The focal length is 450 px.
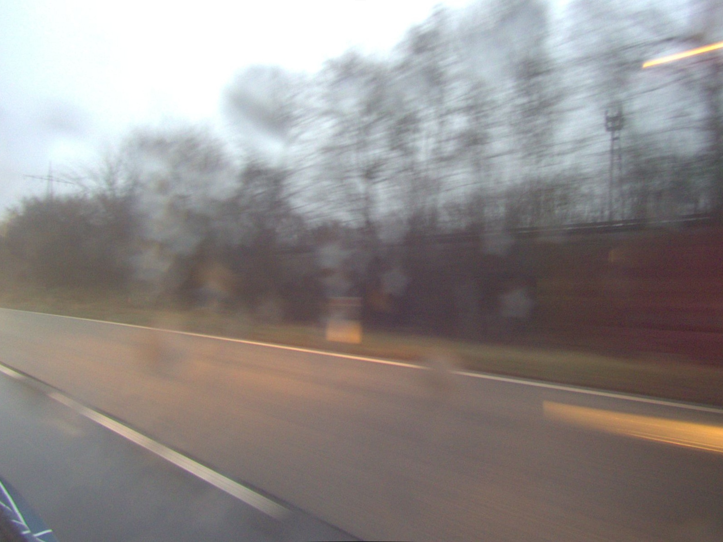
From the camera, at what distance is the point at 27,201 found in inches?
1290

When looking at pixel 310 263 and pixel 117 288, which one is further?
pixel 117 288

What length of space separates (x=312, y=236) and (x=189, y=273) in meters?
10.9

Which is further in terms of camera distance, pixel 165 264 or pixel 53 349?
pixel 165 264

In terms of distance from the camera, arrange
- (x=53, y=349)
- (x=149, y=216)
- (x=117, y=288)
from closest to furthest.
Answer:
(x=53, y=349) < (x=149, y=216) < (x=117, y=288)

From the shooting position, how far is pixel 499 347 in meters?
10.2

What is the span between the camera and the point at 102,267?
94.4 ft

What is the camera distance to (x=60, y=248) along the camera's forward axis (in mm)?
32621

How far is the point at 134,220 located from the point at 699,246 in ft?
87.2

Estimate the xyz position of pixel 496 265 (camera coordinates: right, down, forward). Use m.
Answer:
(3.86, -0.16, 12.85)

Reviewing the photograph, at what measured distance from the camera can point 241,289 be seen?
20.4 metres

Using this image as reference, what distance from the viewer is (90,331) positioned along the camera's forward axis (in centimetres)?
1234

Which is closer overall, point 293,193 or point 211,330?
point 211,330

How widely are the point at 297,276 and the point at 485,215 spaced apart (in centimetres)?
842

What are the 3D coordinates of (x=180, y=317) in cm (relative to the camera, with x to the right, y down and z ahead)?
(-655, 165, 1640)

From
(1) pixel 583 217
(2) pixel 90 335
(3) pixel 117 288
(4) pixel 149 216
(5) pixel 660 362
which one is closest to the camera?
(5) pixel 660 362

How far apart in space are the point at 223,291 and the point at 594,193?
1537cm

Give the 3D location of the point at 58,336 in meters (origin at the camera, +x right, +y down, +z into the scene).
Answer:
(-7.75, 1.63, 11.58)

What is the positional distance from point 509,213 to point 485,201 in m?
0.89

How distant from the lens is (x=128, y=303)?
22.0m

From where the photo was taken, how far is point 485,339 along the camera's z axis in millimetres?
11877

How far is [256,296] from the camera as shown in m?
18.9

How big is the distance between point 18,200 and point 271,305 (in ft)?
87.3
